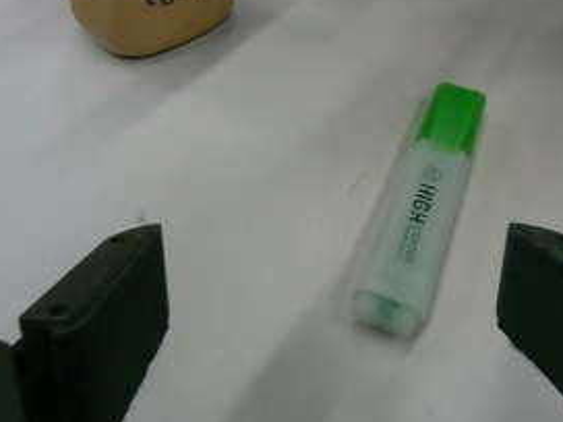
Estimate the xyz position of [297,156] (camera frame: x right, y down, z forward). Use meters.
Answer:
(0.007, -0.024, 0.198)

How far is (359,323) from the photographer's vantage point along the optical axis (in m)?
0.15

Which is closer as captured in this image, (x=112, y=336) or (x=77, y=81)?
(x=112, y=336)

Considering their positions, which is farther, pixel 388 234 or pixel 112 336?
pixel 388 234

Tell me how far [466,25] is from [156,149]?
18.5 centimetres

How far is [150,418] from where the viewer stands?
139 millimetres

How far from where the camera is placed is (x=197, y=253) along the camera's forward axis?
0.17 meters

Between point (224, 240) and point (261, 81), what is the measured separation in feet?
0.30

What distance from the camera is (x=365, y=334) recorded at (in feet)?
0.50

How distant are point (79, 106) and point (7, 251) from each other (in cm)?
7.9

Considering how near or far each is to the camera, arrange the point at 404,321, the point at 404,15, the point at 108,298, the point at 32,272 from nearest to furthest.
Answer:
the point at 108,298, the point at 404,321, the point at 32,272, the point at 404,15

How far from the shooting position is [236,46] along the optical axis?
0.24 meters

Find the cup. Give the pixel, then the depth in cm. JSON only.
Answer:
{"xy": [150, 7], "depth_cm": 21.1}

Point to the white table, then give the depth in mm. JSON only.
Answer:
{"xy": [274, 125], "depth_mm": 208}

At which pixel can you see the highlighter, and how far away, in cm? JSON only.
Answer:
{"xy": [419, 209], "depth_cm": 16.3}

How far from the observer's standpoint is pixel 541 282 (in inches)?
3.23

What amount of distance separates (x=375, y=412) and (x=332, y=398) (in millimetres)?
14

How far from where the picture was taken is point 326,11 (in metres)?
0.26

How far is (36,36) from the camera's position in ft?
0.82

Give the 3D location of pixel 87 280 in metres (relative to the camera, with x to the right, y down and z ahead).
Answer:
(-0.032, 0.011, 0.074)
